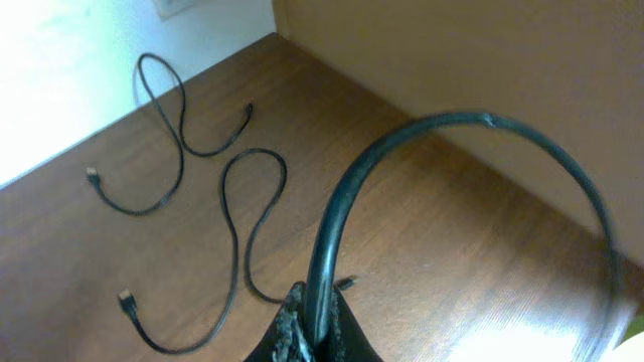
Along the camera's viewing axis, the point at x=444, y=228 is 49 centimetres out.
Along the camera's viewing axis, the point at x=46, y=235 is 49 centimetres out.
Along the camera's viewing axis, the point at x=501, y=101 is 47 centimetres out.
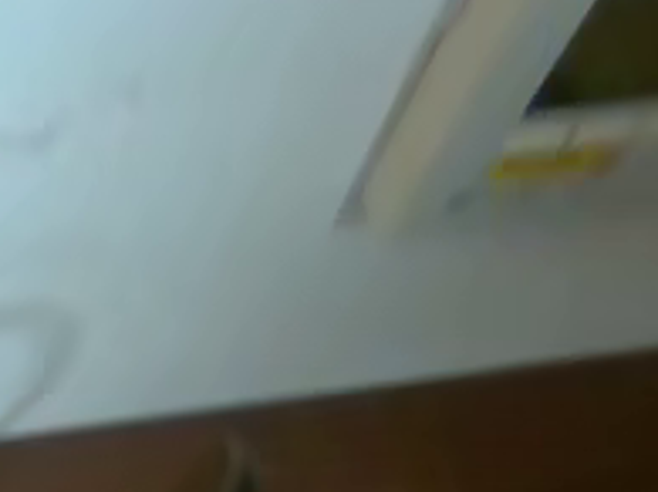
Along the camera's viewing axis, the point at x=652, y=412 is 53 centimetres out.
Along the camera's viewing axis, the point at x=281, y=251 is 37 centimetres out.
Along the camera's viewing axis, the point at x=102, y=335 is 38 centimetres out.
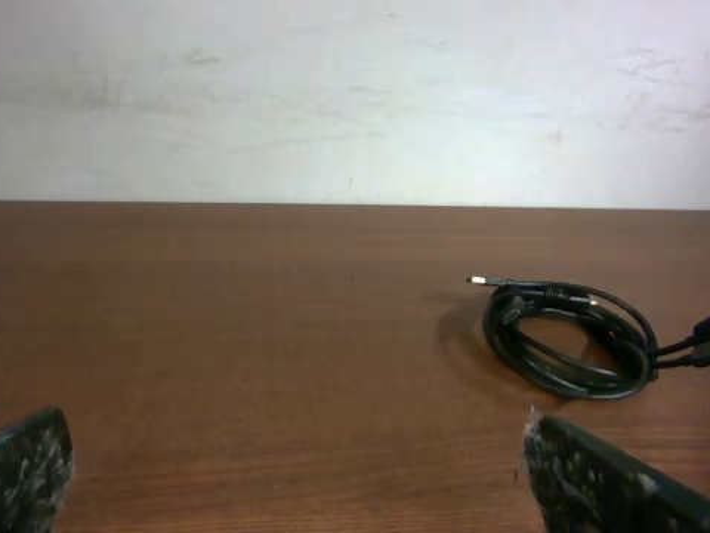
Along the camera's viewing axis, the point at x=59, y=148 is 54 centimetres out.
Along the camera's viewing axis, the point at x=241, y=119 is 57 centimetres out.
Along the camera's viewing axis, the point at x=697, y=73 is 64 centimetres out.
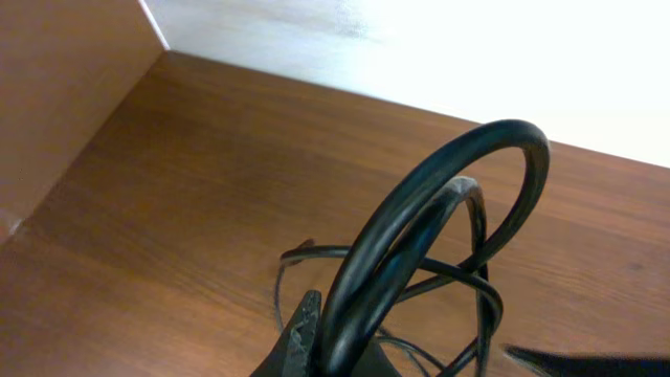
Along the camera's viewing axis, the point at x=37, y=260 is 50 centimetres out.
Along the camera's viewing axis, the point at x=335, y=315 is 7 centimetres out.
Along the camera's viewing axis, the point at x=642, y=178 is 54 centimetres out.
